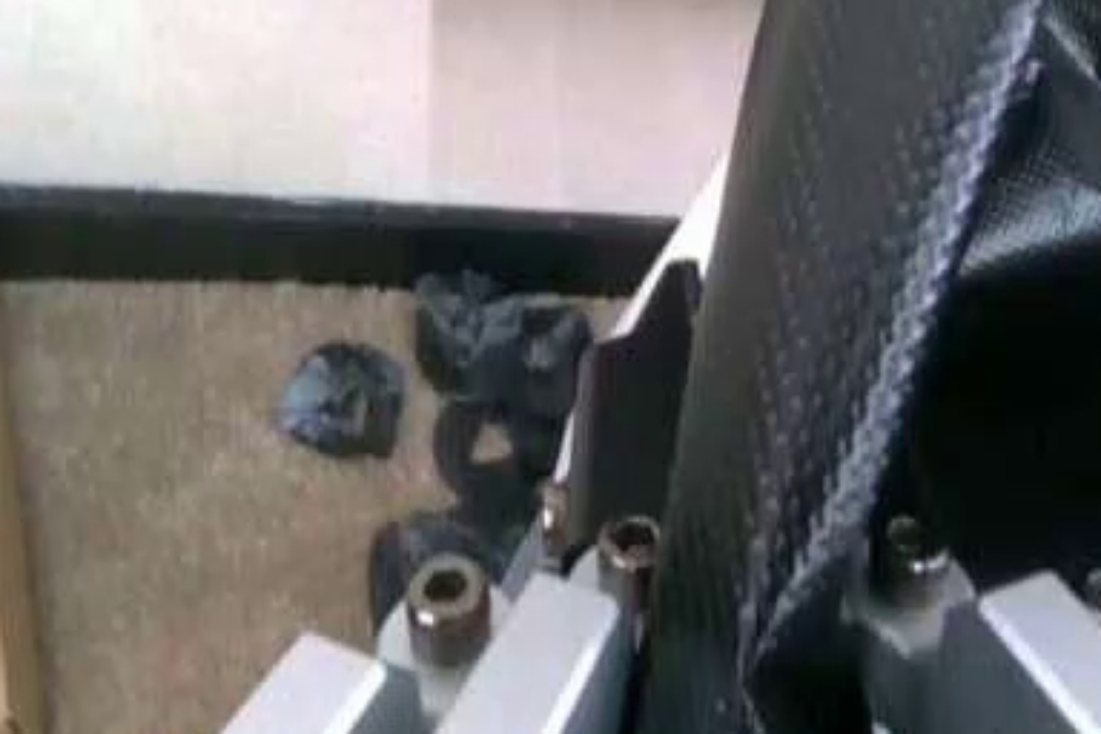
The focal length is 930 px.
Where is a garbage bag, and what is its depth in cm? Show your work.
Position in the image: (342, 399)
Endpoints: (284, 389), (400, 410)
Apparent size = sqrt((400 - 284)^2 + (410 - 389)^2) = 118 px
Actual size: about 6.2 cm
Depth = focal length * actual size / apparent size = 930 * 6.2 / 118 = 48.9 cm
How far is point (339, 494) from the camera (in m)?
0.481
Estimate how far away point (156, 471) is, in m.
0.460
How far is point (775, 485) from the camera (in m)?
0.085
